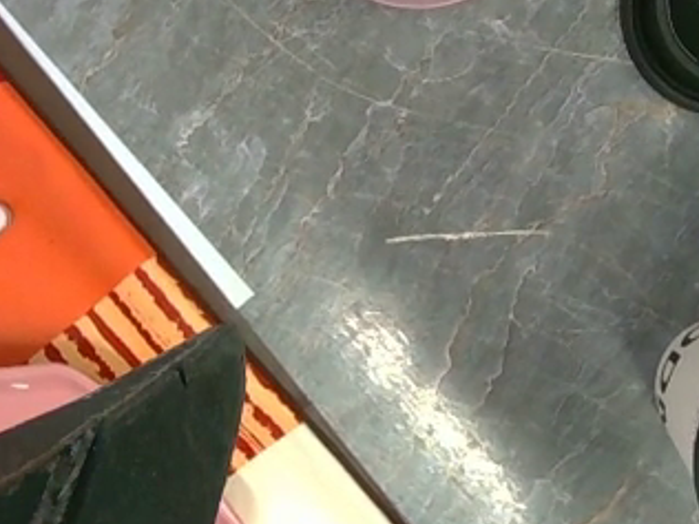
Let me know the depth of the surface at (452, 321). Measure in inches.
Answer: Approximately 14.7 inches.
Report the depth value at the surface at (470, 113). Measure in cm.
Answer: 36.3 centimeters from the camera.
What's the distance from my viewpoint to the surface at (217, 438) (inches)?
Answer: It's about 5.5 inches away.
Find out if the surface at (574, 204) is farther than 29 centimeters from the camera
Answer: Yep.
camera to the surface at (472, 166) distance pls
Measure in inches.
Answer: Roughly 14.4 inches from the viewpoint.
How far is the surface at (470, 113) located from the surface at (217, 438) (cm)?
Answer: About 25.2 centimeters.
